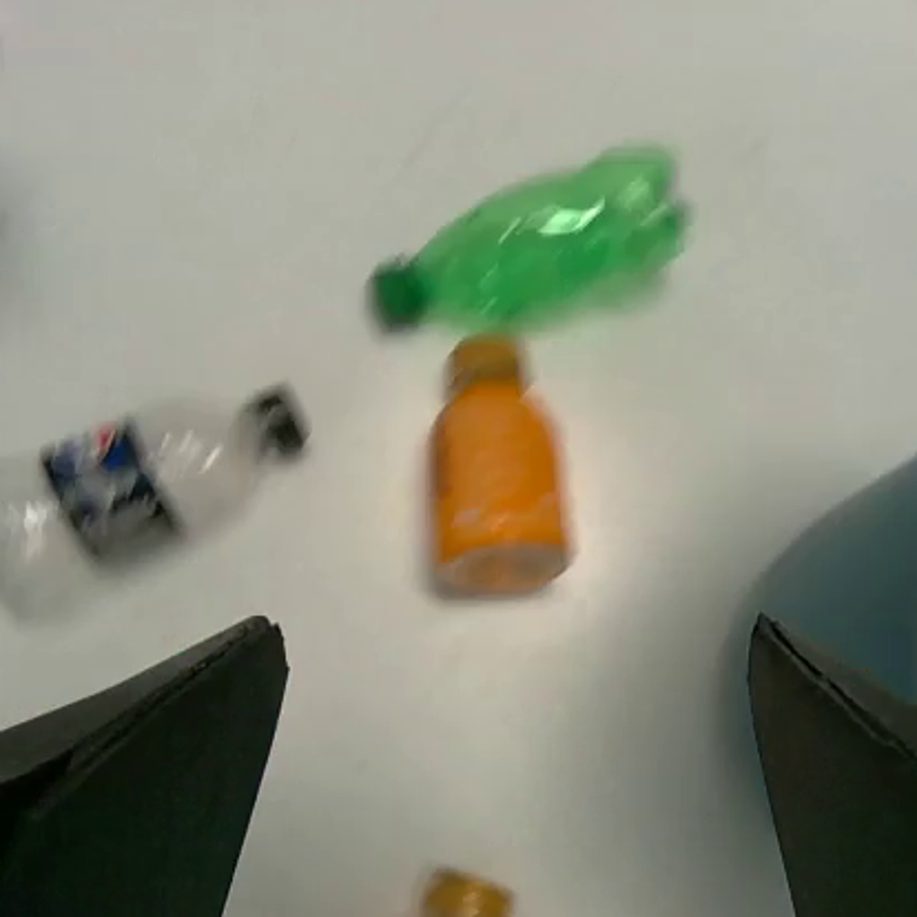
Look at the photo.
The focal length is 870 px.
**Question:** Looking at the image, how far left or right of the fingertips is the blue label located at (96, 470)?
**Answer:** Left by 19.1 cm

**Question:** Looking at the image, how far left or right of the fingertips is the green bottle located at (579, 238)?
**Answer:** Right by 1.7 cm

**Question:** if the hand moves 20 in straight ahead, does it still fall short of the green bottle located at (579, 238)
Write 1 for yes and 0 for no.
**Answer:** 0

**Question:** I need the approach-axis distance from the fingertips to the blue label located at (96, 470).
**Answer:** Approximately 17.5 cm

